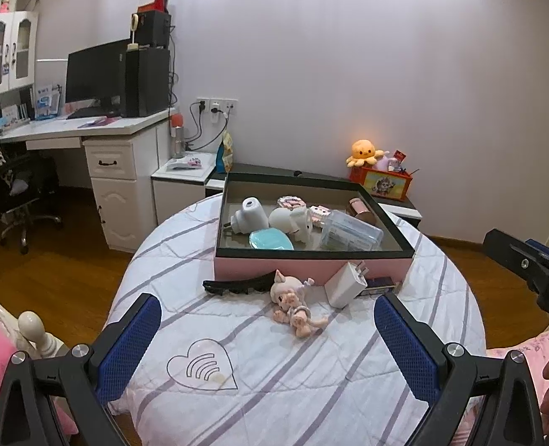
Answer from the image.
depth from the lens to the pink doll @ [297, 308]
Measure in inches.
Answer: 10.6in
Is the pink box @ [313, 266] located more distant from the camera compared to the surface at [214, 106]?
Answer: No
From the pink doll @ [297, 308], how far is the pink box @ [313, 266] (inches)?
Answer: 2.7in
